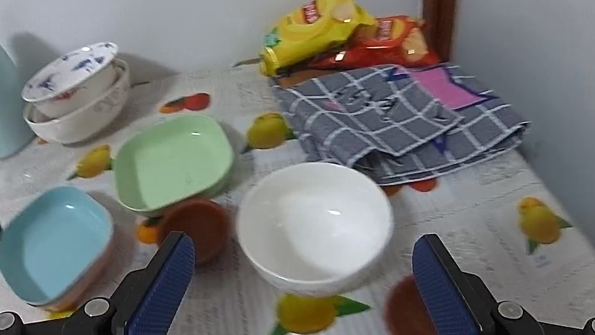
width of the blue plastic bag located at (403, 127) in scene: no blue plastic bag in view
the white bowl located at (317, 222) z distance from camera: 32 cm
